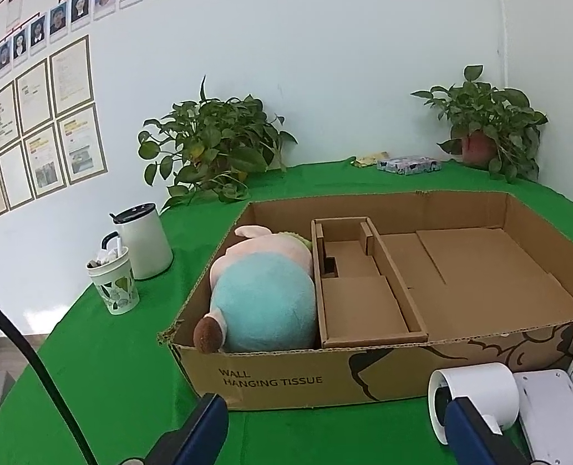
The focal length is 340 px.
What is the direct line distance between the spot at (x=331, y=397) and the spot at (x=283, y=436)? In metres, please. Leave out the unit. 0.050
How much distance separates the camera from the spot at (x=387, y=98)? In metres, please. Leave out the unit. 1.146
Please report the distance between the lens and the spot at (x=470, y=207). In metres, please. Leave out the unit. 0.516
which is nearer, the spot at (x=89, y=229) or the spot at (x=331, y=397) spot at (x=331, y=397)
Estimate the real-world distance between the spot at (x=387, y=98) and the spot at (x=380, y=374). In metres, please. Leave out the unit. 1.139
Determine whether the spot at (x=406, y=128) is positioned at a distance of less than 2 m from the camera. yes
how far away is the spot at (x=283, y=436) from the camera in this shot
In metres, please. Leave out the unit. 0.230
